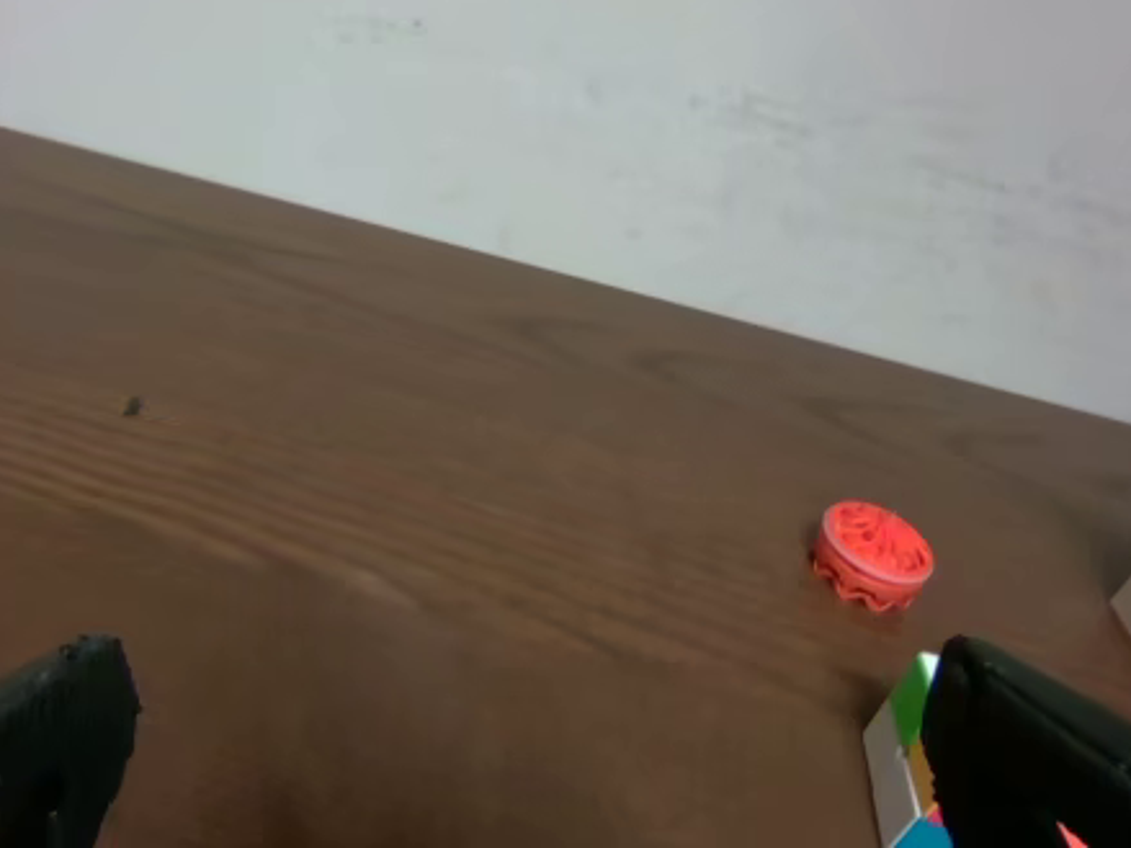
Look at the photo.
The width across the orange round toy works out to 1.9in.
